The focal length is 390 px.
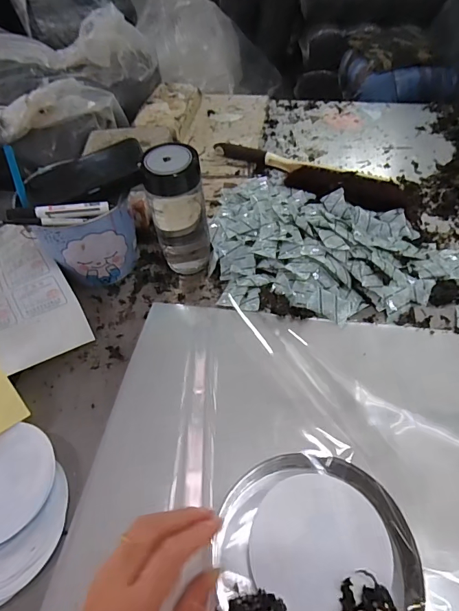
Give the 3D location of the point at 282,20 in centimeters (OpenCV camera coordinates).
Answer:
(26.8, -143.8, 196.1)

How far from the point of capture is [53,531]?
40.0 centimetres

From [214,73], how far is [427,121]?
1.400m

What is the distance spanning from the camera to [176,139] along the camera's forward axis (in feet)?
2.599

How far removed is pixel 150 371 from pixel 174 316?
0.294ft

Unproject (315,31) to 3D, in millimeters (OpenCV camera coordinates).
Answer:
(428, -1372, 1947)

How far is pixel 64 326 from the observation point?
533 millimetres

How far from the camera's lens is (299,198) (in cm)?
65.5

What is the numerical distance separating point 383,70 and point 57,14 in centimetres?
149.4

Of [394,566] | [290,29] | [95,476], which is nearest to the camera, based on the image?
[394,566]

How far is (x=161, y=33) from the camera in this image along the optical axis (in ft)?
7.102

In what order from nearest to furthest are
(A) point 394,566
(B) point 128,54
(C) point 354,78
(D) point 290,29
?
(A) point 394,566, (B) point 128,54, (C) point 354,78, (D) point 290,29

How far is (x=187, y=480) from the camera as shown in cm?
39.7

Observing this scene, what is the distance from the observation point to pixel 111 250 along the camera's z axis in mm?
561

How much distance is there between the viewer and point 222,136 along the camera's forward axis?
820 millimetres

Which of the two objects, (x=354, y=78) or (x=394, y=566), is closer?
(x=394, y=566)

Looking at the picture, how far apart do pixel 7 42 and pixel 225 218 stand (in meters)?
0.707

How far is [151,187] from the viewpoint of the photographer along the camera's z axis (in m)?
0.490

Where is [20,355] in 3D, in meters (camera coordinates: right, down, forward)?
(-0.266, 0.064, 0.497)

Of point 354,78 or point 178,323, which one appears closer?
point 178,323

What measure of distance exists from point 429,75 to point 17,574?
162.7cm

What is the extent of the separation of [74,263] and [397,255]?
1.553 feet

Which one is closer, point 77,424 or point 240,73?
point 77,424
